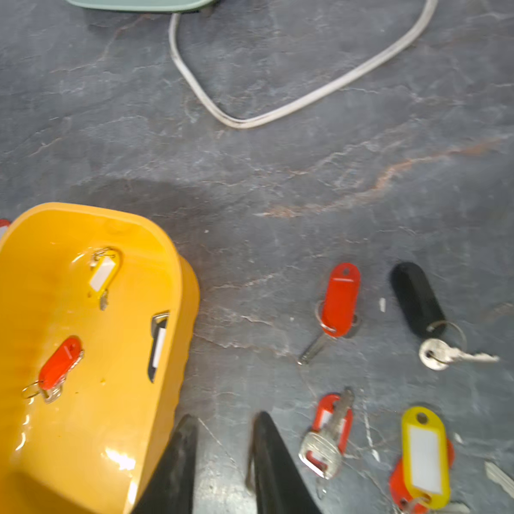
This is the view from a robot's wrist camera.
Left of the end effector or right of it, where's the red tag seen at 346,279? right
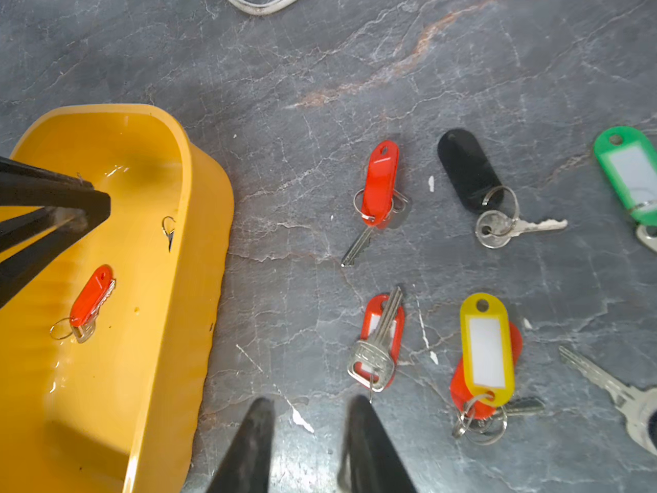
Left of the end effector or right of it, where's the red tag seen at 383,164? right
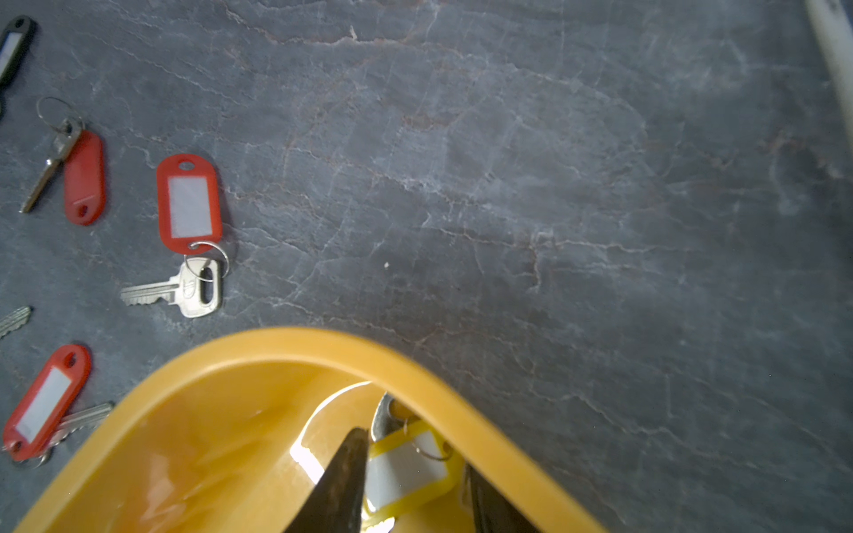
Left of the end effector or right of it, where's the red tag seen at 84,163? left
